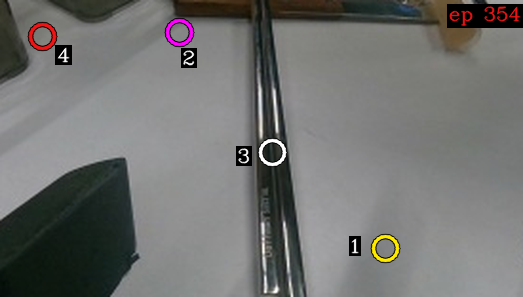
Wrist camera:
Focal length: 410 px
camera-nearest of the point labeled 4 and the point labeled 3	The point labeled 3.
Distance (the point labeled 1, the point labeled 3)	6 cm.
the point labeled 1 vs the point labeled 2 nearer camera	The point labeled 1.
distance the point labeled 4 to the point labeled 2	7 cm.
